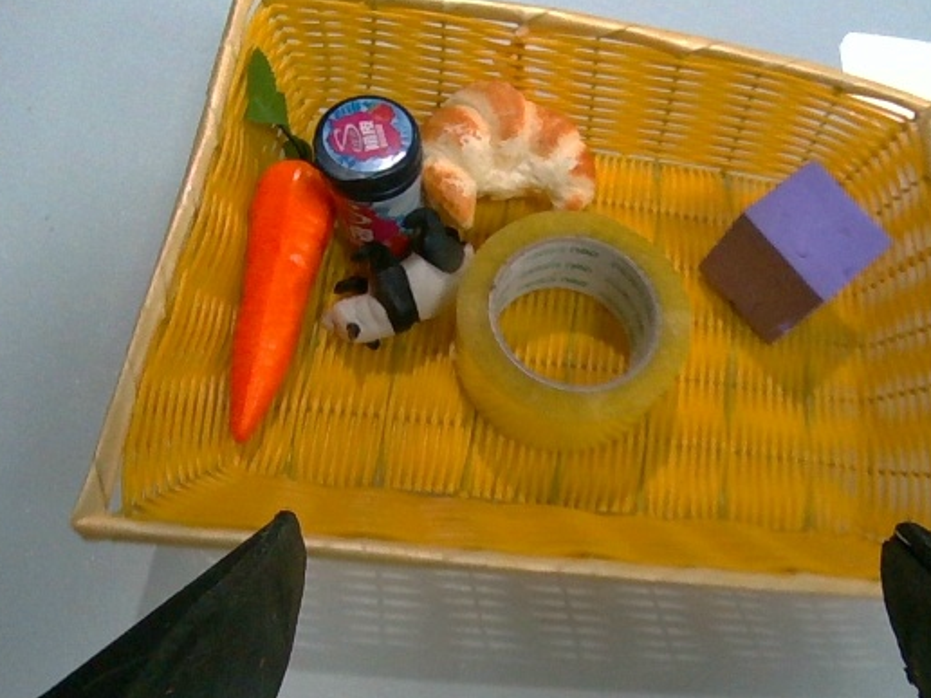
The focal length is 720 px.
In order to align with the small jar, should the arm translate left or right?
Left.

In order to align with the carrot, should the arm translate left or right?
Left.

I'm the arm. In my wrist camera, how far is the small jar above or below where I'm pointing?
Up 5 millimeters.

